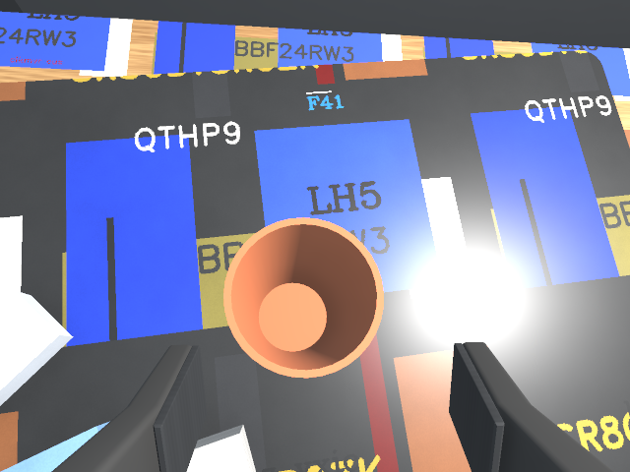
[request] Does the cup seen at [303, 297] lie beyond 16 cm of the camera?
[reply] yes
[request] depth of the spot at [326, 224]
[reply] The estimated depth of the spot at [326, 224] from the camera is 20.3 cm.
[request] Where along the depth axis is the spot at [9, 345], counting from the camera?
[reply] The spot at [9, 345] sits 24.7 cm from the camera.
